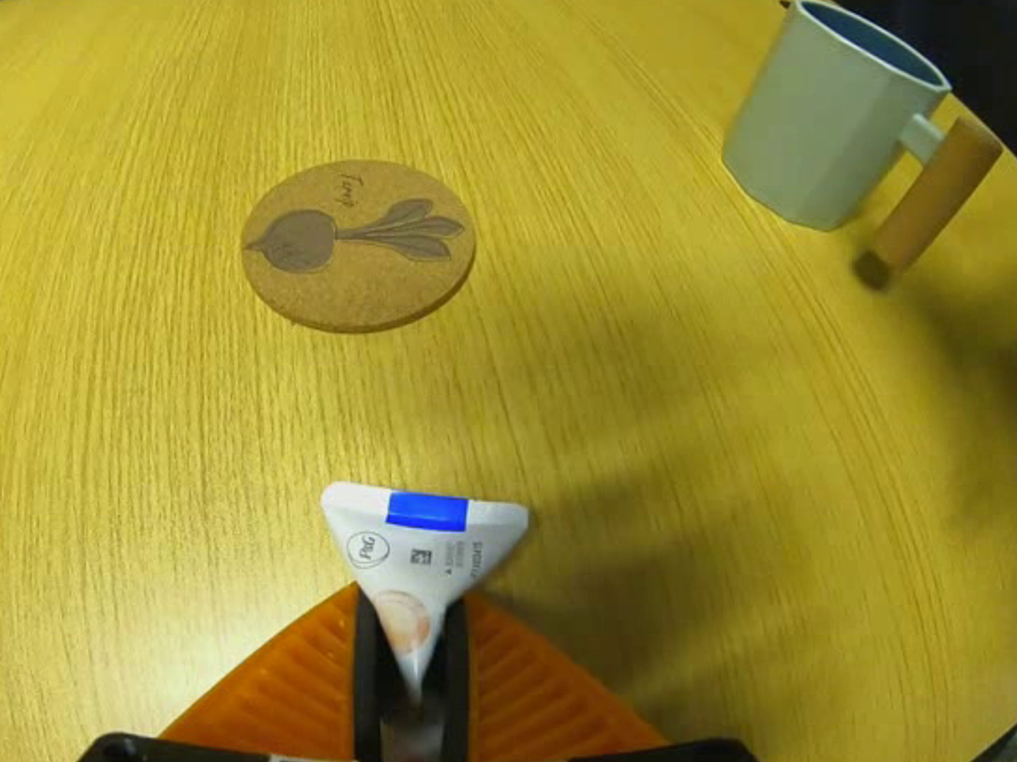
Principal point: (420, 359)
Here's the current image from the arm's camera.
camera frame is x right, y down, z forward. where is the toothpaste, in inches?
(0.1, 1.9, 5.2)
